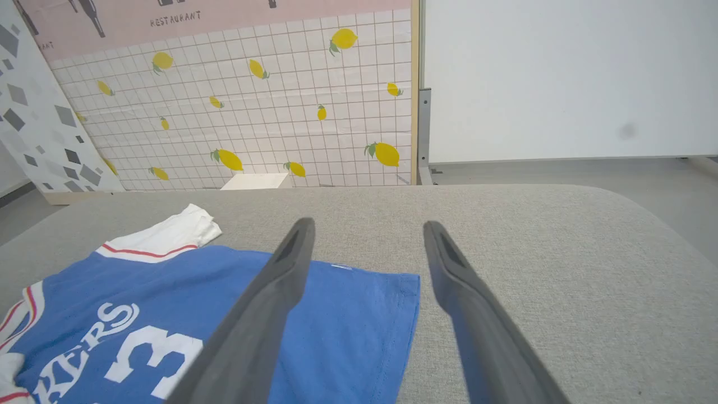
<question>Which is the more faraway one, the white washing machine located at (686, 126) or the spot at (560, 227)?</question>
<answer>This image doesn't seem to have a white washing machine in it.</answer>
<question>Locate the pink wall panel and estimate the distance from the camera (centimeters).</question>
<answer>(281, 27), 70.0 centimeters</answer>
